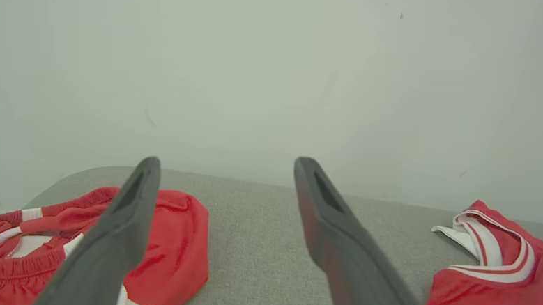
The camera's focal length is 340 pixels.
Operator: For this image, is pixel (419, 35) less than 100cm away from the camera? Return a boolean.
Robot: True
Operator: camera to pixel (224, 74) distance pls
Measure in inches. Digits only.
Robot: 21.9
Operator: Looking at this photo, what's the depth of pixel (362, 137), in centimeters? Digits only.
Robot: 60.4
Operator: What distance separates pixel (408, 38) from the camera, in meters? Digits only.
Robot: 0.539
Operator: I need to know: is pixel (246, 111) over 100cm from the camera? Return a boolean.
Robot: False
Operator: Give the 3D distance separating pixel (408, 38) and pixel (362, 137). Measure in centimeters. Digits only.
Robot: 17.0
